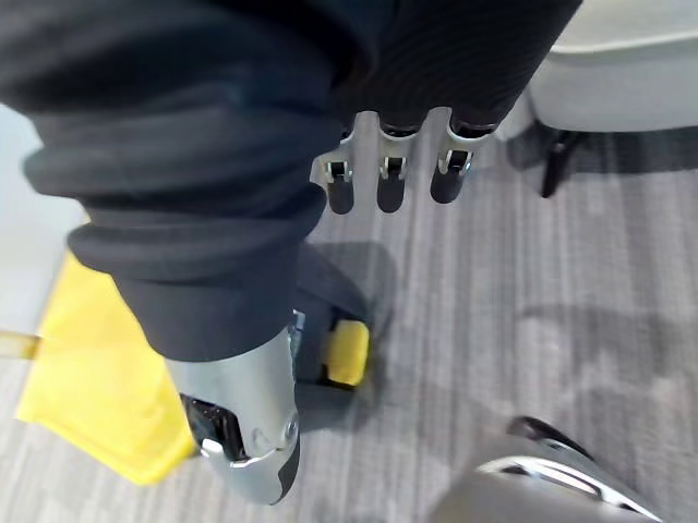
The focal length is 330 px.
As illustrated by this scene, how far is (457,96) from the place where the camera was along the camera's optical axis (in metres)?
0.061

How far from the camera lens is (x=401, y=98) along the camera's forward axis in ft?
0.195

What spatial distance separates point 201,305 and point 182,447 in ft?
1.132

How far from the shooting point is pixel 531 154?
61.7cm

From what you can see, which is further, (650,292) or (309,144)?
(650,292)

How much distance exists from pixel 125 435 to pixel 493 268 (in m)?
0.570

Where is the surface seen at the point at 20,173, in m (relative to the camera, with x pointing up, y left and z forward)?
(0.138, 0.445, 0.451)

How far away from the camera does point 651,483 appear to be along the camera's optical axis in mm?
404

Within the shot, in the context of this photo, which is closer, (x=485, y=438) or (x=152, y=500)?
(x=485, y=438)

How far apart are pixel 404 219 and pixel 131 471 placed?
0.584 metres

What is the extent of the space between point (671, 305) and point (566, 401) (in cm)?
19.7

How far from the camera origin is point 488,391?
1.711 feet

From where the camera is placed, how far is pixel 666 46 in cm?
27.8

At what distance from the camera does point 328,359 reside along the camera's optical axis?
0.597 metres

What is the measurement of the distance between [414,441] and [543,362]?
0.237m

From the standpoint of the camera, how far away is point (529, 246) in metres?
0.567

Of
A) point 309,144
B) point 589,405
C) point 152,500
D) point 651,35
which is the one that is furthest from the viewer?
point 152,500

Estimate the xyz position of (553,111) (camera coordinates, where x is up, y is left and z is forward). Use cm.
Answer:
(19.4, -25.4, 39.4)

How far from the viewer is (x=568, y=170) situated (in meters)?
0.576

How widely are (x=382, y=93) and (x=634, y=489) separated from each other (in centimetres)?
59.2

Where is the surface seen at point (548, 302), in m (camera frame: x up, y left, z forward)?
(-0.046, -0.330, 0.527)

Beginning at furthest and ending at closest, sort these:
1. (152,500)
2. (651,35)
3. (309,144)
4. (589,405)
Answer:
(152,500) > (589,405) > (651,35) > (309,144)

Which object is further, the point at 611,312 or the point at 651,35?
the point at 611,312
